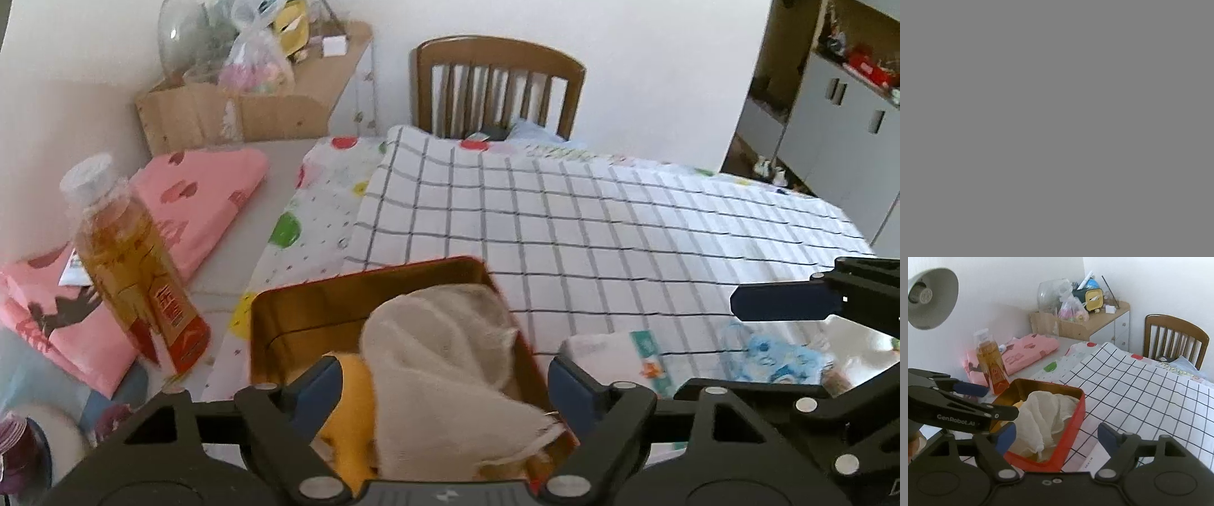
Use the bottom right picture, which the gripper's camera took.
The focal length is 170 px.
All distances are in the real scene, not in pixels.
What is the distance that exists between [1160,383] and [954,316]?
77.8 cm

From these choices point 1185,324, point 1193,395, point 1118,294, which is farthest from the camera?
point 1118,294

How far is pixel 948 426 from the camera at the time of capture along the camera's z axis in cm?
11.5

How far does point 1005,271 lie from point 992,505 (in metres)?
0.859

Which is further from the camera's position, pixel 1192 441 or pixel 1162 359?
pixel 1162 359

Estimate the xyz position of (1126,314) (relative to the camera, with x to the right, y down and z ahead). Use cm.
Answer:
(43.6, -44.6, 100.6)

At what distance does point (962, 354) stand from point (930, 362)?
15.6 centimetres

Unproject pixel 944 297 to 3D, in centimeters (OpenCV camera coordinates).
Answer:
(-26.2, -19.2, 27.9)

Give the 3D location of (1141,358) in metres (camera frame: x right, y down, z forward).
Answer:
(0.279, -0.080, 0.536)

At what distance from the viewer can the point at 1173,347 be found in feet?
3.065

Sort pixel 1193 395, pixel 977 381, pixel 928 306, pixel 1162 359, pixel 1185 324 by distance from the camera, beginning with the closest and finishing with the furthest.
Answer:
pixel 928 306 < pixel 1193 395 < pixel 977 381 < pixel 1185 324 < pixel 1162 359

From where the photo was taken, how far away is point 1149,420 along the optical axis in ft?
1.098

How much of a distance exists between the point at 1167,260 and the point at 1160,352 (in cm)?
64.1

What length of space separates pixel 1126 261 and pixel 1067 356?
0.869 m

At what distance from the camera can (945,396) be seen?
13.2 cm

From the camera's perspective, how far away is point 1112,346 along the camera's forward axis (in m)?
0.558

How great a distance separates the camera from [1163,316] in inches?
33.88

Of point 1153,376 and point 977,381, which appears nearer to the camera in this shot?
point 1153,376

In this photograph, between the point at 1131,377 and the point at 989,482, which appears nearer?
the point at 989,482

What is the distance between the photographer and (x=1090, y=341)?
710 mm

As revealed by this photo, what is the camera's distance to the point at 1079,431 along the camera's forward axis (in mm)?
343

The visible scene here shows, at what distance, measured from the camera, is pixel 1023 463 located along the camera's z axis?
0.246 metres

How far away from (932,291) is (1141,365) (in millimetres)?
614
